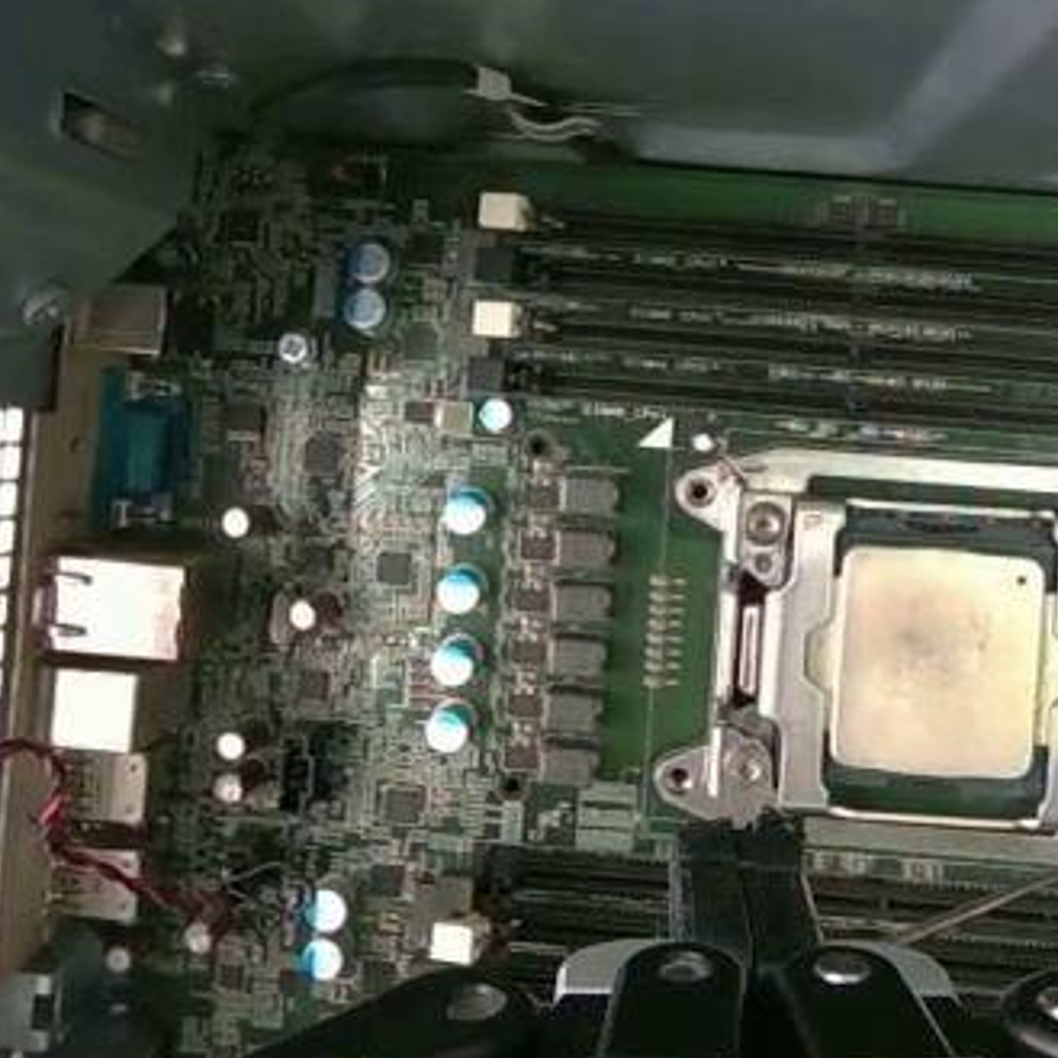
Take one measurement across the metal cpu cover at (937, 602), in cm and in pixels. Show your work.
Actual size ≈ 7.5 cm
Edges: (920, 851), (947, 460)
Size in the image = √((947 - 920)² + (851 - 460)²) = 392 px
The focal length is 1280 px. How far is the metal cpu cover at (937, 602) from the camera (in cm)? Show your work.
Depth = focal length · actual size / size in the image = 1280 · 7.5 / 392 = 24.5 cm
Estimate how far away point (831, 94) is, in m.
0.200
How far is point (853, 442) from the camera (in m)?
0.249
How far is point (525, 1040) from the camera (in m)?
0.106
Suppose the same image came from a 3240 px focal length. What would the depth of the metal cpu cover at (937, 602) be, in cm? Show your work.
Depth = focal length · actual size / size in the image = 3240 · 7.5 / 392 = 62.0 cm
